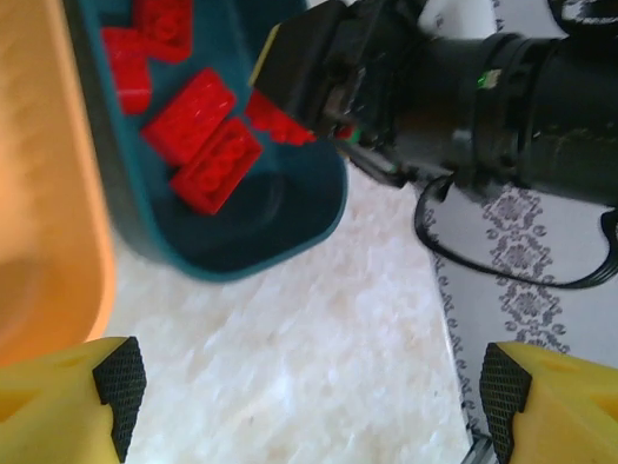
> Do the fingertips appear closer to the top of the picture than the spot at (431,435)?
yes
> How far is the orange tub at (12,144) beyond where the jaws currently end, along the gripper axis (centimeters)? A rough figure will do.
16 cm
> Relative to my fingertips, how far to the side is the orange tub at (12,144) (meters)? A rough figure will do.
0.16 m left
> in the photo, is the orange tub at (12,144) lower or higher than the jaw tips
higher
